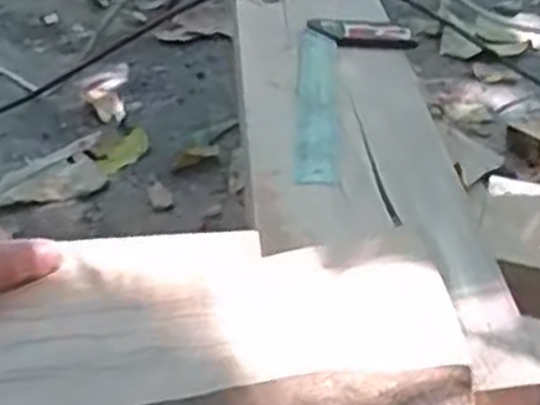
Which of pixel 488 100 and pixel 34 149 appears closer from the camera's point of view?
pixel 34 149

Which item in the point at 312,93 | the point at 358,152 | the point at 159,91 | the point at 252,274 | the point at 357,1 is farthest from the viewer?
the point at 159,91

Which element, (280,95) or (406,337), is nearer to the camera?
(406,337)

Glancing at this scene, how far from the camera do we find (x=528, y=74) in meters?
1.626

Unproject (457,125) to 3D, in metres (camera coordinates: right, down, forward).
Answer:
(0.321, -0.131, 1.430)

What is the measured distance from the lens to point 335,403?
1.300ft

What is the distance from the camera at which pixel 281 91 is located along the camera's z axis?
2.699 ft

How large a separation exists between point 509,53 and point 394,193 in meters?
1.127

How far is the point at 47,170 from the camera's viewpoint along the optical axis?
1261mm

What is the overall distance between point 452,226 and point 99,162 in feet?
2.521

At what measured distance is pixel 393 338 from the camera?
41.3 centimetres

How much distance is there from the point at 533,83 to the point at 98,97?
2.637 ft

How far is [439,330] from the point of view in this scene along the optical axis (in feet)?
1.383

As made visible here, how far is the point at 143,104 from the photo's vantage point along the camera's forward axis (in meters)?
1.478

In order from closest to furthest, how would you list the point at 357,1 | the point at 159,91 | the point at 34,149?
the point at 357,1
the point at 34,149
the point at 159,91

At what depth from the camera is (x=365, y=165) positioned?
716 millimetres

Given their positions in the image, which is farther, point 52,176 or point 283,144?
point 52,176

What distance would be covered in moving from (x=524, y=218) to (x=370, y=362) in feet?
2.018

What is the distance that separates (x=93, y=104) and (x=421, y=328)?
1.116 meters

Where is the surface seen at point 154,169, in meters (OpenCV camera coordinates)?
(-0.179, -0.052, 1.322)

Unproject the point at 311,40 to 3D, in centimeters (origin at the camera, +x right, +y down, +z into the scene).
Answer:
(4.5, -17.3, 90.3)

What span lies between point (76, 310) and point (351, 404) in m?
0.147

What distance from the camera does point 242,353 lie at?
0.408m
